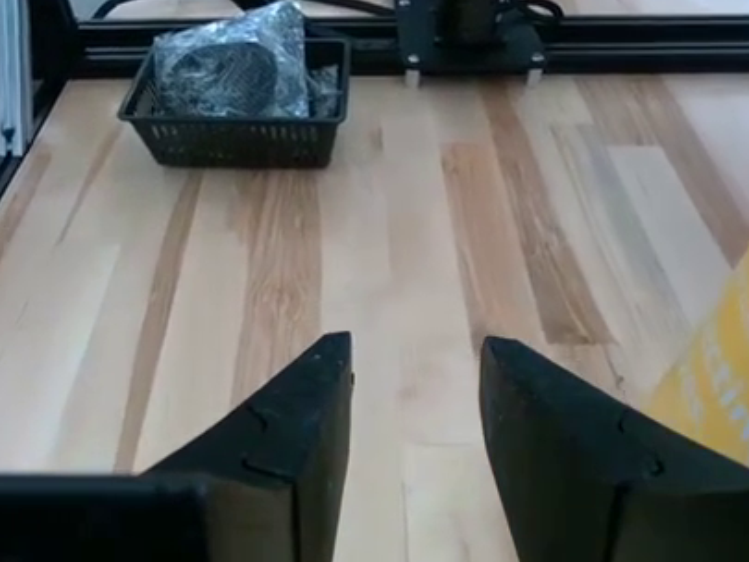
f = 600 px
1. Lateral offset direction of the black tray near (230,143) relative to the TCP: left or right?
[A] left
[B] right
[A]
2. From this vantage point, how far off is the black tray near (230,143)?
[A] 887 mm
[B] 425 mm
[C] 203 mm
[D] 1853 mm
[B]
